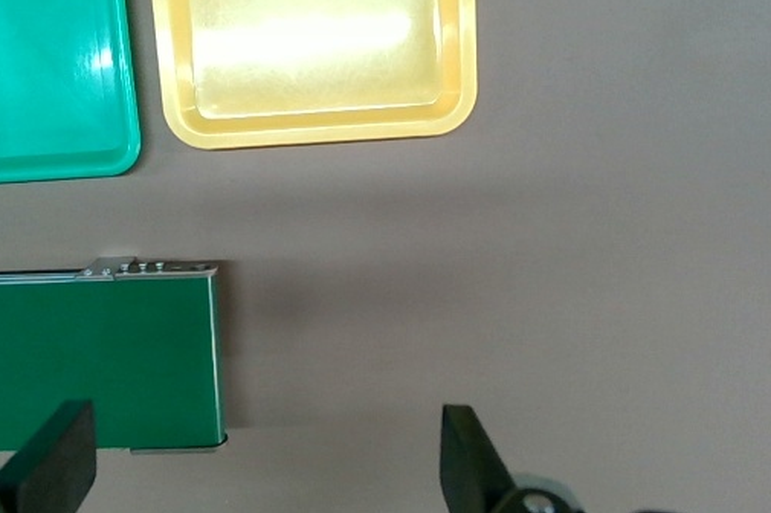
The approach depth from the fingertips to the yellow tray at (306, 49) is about 14.7 in.
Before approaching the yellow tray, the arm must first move 0.3 in right and 6.0 in up.
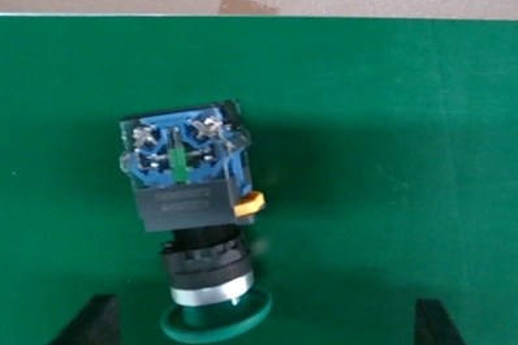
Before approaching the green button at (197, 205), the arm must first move 0.9 in left and 1.5 in up.
